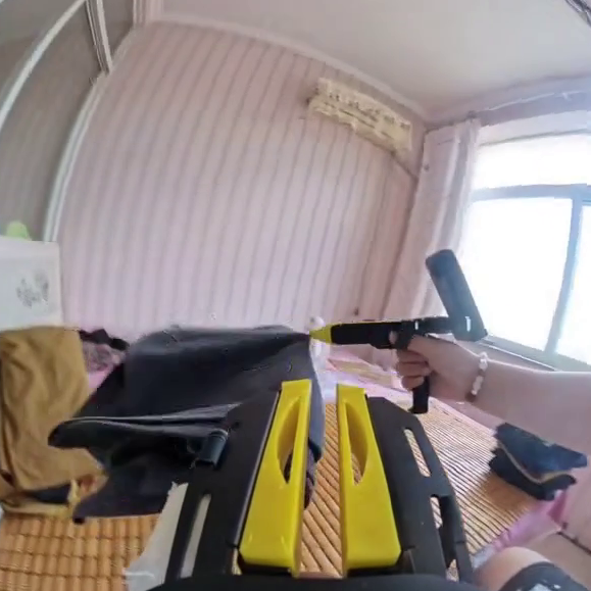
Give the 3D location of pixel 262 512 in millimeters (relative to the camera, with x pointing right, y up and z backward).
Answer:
(-10, -53, -58)

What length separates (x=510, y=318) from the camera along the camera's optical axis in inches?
73.21

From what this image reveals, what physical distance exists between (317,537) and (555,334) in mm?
2044

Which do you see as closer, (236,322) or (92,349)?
(92,349)

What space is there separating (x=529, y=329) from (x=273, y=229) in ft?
6.649

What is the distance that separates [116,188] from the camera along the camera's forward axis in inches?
66.11

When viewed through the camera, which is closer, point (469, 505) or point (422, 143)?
point (469, 505)

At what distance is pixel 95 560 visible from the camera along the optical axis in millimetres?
261

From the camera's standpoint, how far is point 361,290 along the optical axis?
2.518 metres

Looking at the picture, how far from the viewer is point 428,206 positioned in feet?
7.878

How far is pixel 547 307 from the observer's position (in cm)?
159.6

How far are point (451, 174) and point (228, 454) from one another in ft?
9.210

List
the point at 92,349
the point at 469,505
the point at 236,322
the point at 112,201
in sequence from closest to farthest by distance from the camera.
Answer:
the point at 469,505
the point at 92,349
the point at 112,201
the point at 236,322

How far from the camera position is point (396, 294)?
245.9cm

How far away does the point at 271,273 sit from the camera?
86.01 inches

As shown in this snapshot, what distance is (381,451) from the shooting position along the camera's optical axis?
0.075m

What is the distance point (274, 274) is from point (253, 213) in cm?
46.5

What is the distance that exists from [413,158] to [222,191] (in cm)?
182.6

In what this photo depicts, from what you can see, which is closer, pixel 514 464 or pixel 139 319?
pixel 514 464

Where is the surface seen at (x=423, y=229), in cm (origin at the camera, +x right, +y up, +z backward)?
(107.5, 62.4, -238.5)

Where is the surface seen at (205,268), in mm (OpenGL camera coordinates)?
(-617, 201, -1995)

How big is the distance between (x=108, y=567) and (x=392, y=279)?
2.686m

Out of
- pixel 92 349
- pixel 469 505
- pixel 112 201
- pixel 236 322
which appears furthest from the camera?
pixel 236 322
